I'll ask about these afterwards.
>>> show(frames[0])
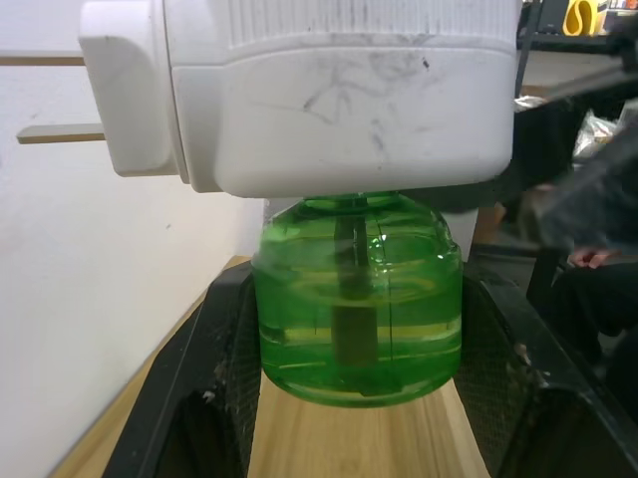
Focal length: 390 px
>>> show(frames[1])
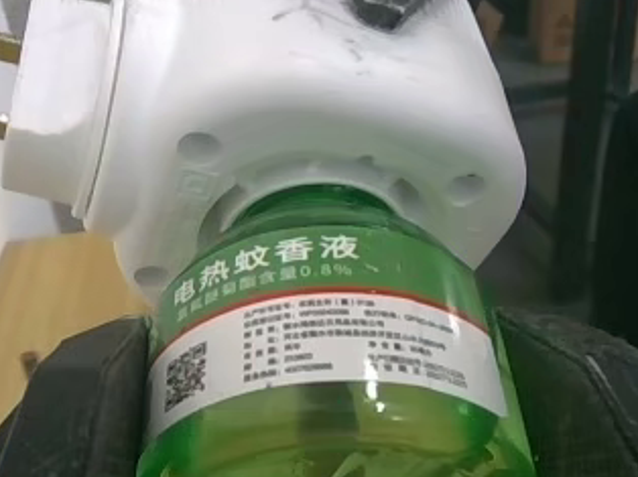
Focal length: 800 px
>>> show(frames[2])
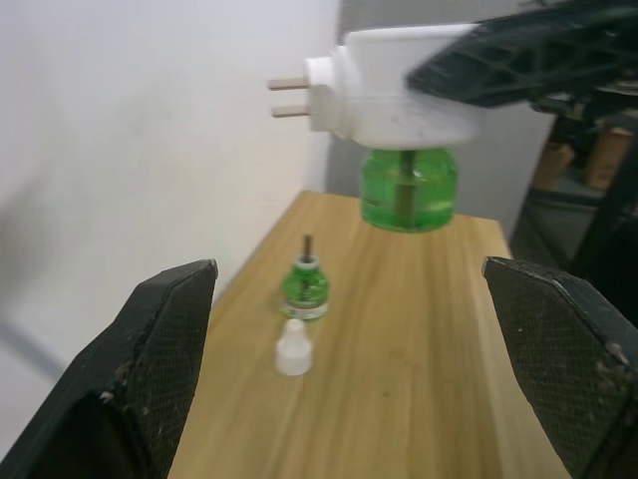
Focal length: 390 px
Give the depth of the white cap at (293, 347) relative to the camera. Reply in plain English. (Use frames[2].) Close to 11.5 inches.
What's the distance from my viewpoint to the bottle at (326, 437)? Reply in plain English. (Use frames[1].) I'd say 2.7 inches.
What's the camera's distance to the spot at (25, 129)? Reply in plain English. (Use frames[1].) It's about 3.5 inches away.
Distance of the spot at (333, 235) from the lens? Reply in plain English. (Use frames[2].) 19.2 inches, roughly.
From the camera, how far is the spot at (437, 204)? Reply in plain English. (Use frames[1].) Around 4.1 inches.
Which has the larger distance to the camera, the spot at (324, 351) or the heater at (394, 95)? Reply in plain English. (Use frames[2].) The spot at (324, 351) is further away.
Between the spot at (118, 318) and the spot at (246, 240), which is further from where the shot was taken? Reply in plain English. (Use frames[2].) The spot at (246, 240) lies farther out.
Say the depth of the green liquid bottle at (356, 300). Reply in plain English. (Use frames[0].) That's 2.7 inches.
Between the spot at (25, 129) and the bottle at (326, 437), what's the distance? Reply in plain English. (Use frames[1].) roughly 1.9 inches
